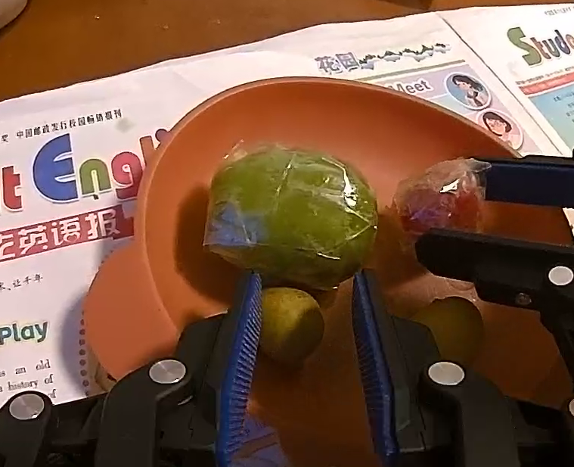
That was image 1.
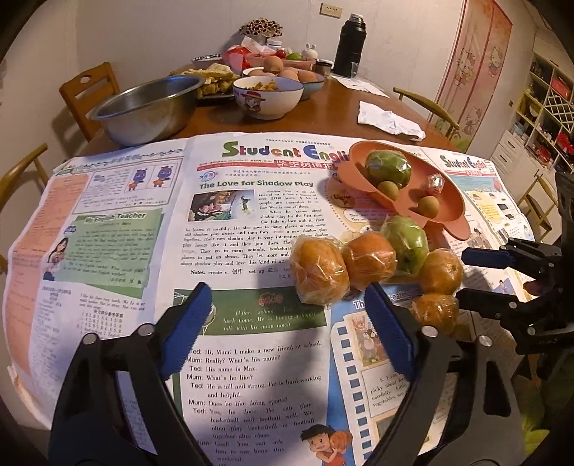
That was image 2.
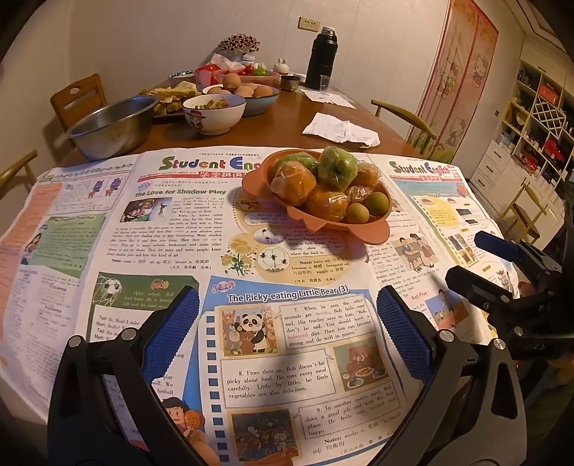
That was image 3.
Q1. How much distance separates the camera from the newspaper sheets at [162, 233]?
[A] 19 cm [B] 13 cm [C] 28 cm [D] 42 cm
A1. A

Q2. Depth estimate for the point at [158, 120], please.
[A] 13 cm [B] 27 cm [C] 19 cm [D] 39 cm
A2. D

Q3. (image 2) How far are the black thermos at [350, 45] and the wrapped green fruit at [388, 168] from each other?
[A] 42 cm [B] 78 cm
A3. B

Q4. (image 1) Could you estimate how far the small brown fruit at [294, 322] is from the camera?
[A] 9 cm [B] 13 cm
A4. B

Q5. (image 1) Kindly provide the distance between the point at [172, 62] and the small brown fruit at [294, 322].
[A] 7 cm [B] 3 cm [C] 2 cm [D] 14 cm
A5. D

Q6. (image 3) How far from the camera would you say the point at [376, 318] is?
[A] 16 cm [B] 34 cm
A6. A

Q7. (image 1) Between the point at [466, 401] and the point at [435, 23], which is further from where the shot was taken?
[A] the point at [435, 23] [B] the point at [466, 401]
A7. A

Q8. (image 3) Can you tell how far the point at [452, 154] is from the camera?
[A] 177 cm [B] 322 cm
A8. A

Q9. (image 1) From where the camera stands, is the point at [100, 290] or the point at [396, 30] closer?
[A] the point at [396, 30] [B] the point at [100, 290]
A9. B

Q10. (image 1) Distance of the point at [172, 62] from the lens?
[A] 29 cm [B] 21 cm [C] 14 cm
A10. B

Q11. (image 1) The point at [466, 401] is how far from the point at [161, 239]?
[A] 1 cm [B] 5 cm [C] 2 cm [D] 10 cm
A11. D

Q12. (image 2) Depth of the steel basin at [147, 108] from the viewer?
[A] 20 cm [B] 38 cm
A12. A

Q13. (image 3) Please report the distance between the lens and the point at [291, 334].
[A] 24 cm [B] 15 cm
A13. B

